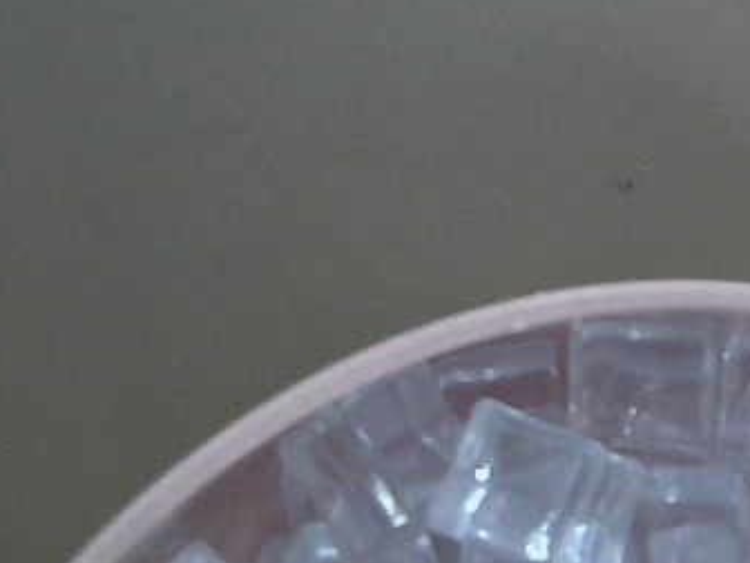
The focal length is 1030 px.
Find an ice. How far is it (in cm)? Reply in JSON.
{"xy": [532, 492], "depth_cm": 17.1}
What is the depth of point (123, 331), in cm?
21.7
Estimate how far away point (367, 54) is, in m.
0.23
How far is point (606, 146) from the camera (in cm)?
23.3
